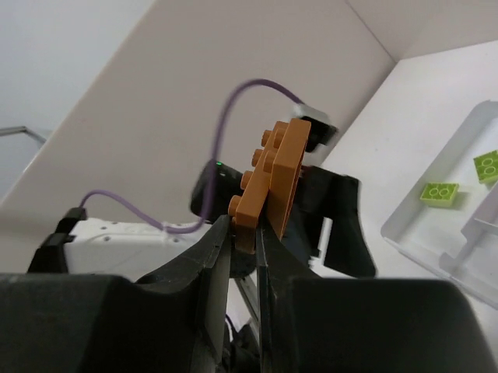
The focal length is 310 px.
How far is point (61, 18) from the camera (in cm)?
142.4
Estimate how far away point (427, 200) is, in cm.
46.7
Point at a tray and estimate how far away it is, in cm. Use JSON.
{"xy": [452, 241], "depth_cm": 42.0}
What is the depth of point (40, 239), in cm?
67.7
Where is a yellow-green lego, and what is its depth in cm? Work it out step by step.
Pixel: (438, 194)
Edge pixels: (422, 193), (455, 195)
Span in pixels = √((455 - 422)² + (195 - 193)²) = 33 px
True span ≈ 4.8 cm
Depth = focal length · true span / span in pixels = 310 · 4.8 / 33 = 45.1 cm
